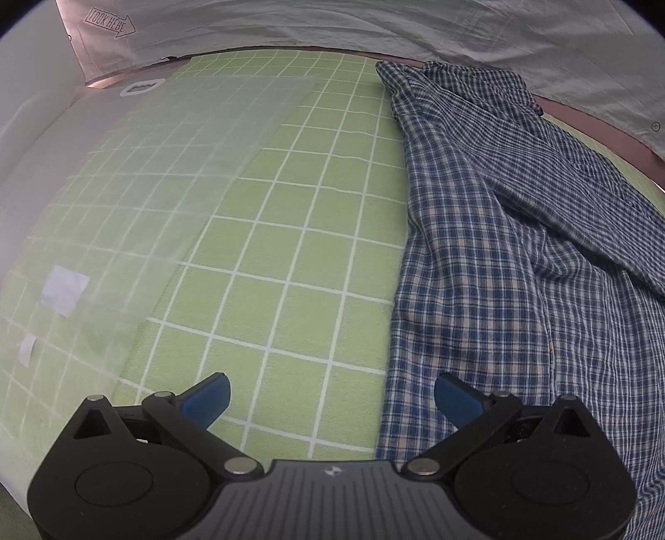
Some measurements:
What's the length of the vector from point (x=340, y=428) to the green grid mat at (x=299, y=249)? Round it.
Answer: approximately 0.12 meters
Work out whether point (x=558, y=222) or point (x=279, y=127) is the more distant one.
Answer: point (x=279, y=127)
What is the distance between point (x=517, y=110) and point (x=216, y=62), measured point to point? Round it.
Answer: approximately 0.48 meters
